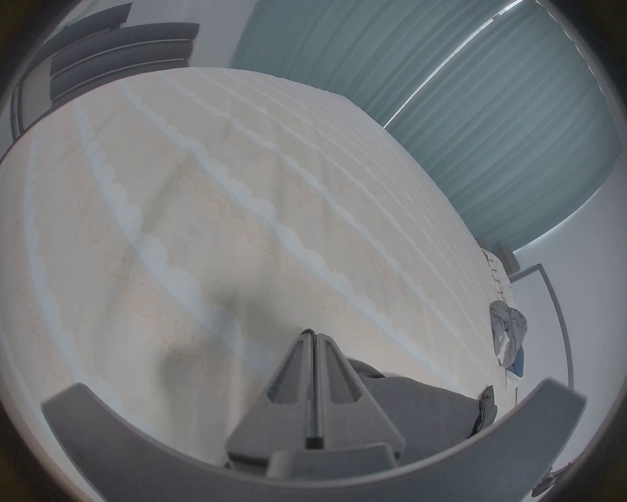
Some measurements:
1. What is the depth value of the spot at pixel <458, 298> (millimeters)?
~270 millimeters
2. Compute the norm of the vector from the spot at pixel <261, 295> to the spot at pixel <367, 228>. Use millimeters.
~146 millimeters
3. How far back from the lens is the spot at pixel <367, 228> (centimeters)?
~19.5 centimeters
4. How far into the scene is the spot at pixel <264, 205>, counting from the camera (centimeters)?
~13.1 centimeters
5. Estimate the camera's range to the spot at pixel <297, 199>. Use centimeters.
~15.5 centimeters
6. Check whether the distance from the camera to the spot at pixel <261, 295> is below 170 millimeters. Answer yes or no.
yes
